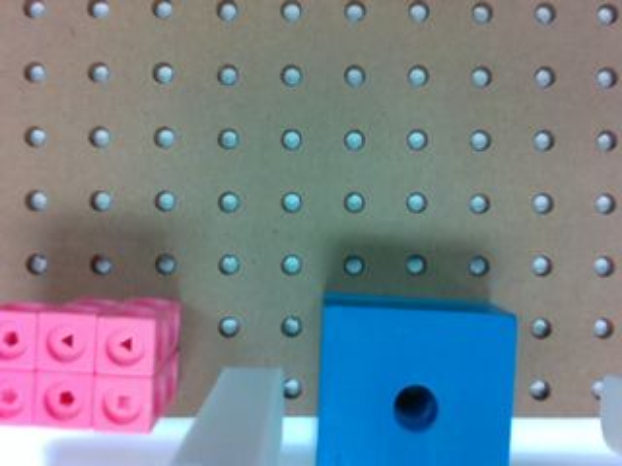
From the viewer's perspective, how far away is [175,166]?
9.21 inches

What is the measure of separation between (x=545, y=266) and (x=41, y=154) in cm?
20.3

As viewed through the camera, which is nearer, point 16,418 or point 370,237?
point 16,418

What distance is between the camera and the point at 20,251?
0.767 ft

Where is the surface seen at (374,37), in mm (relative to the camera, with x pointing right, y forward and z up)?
(24, 235, 76)

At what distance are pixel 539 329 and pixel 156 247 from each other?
15.5cm

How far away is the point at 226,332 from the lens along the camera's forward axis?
0.238 m

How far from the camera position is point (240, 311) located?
0.235 metres

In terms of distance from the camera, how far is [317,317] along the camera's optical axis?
0.774 ft

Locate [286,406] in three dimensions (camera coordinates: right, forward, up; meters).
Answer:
(-0.010, 0.236, -0.069)

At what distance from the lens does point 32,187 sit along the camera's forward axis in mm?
234

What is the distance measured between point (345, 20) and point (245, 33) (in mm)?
39

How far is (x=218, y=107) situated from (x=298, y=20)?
4.6 cm

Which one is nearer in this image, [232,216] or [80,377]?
[80,377]

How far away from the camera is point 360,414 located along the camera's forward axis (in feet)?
0.673

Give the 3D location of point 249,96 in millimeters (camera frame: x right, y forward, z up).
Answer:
(-25, 234, 53)

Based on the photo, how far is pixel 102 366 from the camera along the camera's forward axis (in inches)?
7.75

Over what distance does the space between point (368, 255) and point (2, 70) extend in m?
0.159

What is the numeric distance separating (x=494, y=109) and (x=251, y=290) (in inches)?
4.69

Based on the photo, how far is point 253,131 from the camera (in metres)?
0.234
